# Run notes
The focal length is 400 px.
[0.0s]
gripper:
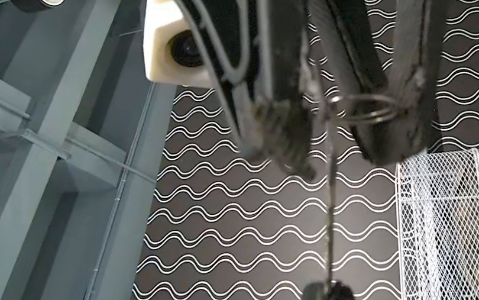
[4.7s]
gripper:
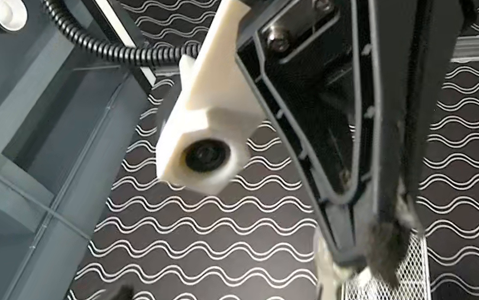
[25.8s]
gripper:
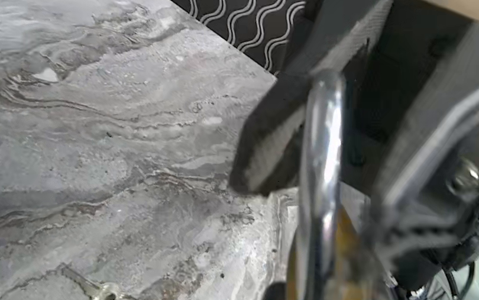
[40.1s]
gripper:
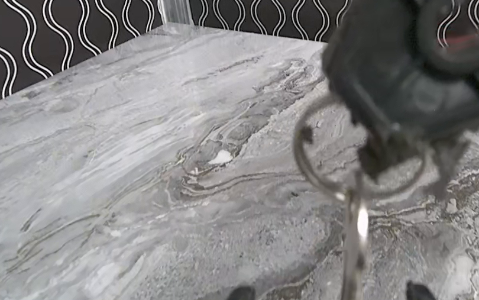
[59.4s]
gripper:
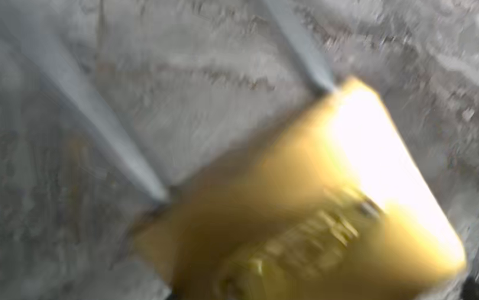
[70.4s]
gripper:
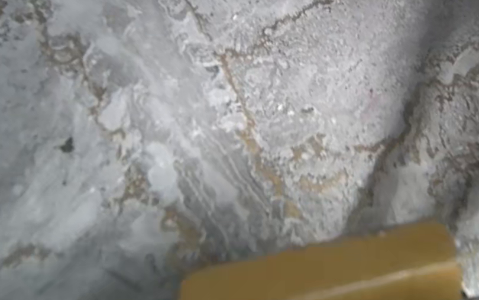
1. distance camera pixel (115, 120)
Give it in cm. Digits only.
13
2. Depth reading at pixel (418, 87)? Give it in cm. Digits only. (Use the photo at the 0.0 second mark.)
8
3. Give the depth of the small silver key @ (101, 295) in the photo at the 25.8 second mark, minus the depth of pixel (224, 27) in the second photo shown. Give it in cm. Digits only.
18
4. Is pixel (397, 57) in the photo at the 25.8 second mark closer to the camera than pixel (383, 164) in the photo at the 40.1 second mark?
no
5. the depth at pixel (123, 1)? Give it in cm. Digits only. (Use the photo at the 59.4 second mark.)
17
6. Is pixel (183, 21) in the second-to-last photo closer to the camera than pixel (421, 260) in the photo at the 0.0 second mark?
yes
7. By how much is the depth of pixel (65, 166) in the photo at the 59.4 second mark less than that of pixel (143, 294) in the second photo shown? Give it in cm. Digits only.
64
